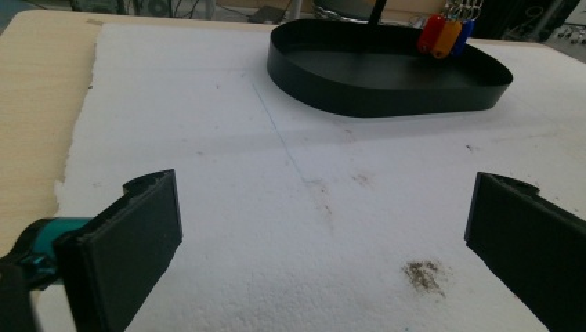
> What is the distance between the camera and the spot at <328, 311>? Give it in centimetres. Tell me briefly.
Approximately 14.4 cm.
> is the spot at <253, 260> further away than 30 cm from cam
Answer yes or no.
No
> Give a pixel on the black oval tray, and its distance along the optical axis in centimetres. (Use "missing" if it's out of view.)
<387, 104>, 28.2 cm
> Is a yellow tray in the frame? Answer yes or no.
No
